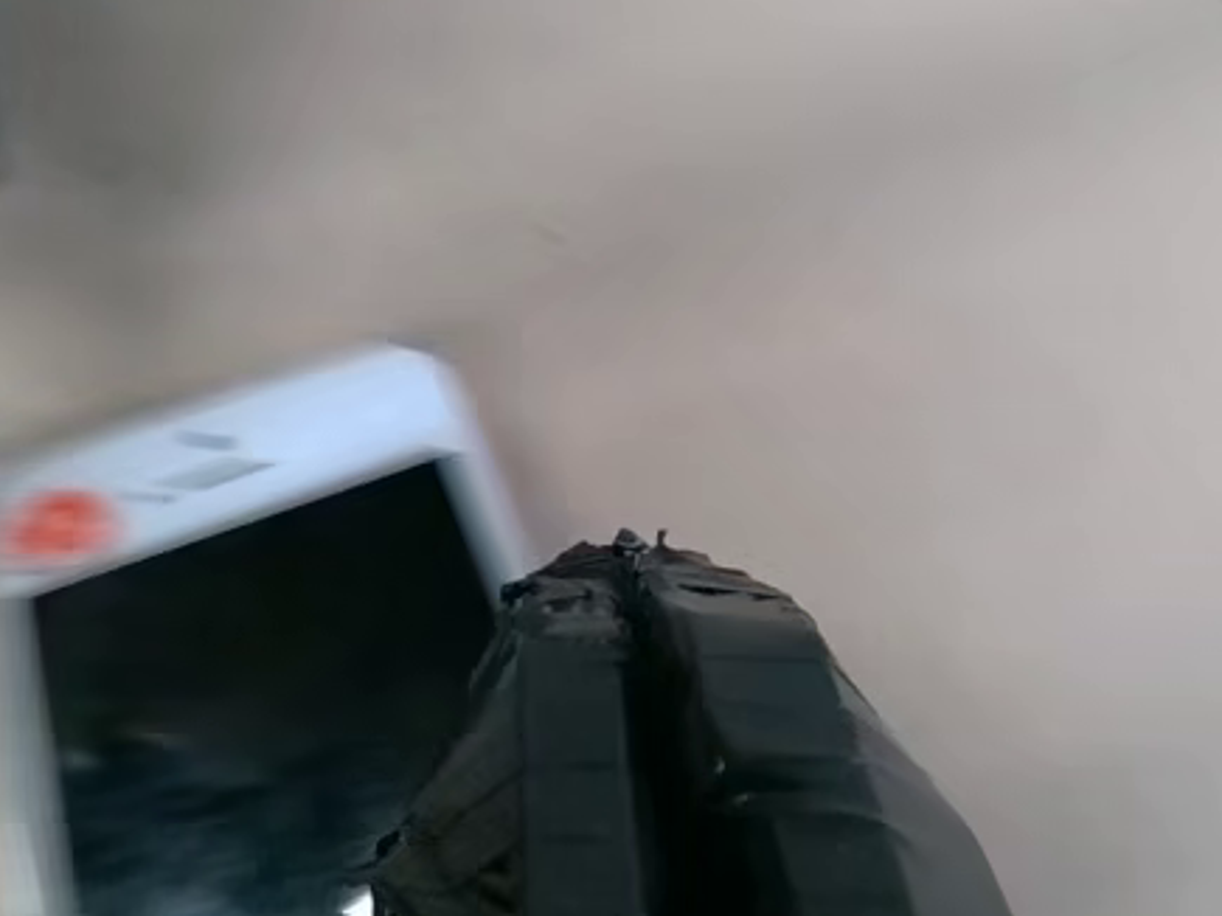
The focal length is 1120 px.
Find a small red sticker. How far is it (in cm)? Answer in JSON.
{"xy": [57, 524], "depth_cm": 12.5}
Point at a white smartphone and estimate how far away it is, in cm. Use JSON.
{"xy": [237, 585], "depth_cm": 12.4}
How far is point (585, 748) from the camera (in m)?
0.064
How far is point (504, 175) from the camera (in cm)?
15.4
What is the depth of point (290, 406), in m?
0.132
